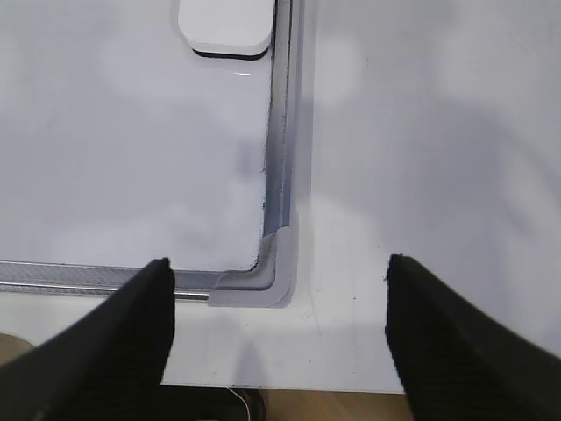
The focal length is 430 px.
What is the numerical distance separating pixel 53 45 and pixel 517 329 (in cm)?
36.0

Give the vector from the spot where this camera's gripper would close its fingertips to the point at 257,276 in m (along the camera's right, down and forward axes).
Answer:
(-0.014, 0.023, 0.134)

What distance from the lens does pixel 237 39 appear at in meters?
0.282

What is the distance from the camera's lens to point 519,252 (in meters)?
0.273

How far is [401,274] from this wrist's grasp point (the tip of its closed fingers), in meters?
0.034

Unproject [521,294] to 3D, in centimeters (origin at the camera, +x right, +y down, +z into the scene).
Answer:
(14.7, 6.1, 26.6)

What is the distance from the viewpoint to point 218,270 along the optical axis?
0.262m

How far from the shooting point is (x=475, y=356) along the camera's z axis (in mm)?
74

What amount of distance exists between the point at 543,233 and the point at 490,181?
0.149 ft

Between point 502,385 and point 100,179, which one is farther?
point 100,179

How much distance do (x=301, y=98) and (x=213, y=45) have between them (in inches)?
2.69

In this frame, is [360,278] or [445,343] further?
[360,278]

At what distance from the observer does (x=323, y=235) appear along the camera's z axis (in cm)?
27.5

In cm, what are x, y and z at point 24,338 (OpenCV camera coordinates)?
(-15.3, 8.5, 25.8)

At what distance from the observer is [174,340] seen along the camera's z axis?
0.257 metres

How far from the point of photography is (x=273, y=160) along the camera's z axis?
281mm

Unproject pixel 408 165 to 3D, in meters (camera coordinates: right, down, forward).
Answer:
(0.085, -0.020, 0.288)

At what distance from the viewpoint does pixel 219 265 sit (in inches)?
10.34

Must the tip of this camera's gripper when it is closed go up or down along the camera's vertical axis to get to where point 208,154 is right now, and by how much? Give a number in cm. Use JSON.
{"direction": "up", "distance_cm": 5.2}

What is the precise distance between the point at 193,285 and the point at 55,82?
173 mm

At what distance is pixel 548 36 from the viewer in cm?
31.6

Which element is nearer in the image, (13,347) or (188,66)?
(13,347)

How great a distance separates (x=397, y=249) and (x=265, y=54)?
161 mm

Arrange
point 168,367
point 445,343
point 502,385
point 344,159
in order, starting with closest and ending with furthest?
point 502,385 < point 445,343 < point 168,367 < point 344,159

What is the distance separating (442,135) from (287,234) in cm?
12.8

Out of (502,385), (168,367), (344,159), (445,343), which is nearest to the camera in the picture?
(502,385)

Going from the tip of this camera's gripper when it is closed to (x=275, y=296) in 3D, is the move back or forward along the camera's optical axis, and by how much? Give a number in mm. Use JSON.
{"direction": "forward", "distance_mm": 128}
